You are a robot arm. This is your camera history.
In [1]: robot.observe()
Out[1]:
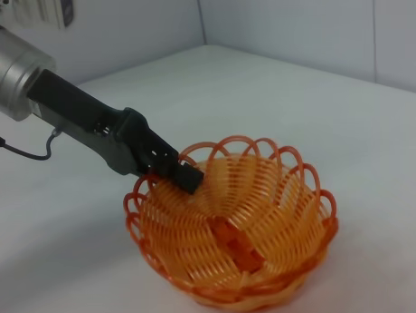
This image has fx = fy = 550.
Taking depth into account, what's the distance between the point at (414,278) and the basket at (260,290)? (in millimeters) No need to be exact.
106

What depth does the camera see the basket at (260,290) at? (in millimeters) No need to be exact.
302

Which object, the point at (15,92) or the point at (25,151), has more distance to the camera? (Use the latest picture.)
point at (25,151)

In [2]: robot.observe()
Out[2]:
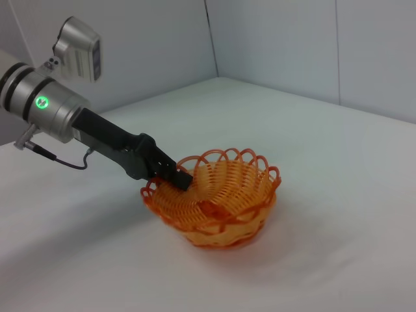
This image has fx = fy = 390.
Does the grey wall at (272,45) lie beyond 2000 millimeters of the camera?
no

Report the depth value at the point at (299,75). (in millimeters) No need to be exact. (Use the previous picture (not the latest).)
733

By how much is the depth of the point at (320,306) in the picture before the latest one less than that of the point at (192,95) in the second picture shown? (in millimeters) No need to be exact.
537

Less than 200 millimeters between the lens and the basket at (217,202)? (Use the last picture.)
no

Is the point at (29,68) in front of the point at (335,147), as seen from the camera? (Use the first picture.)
yes

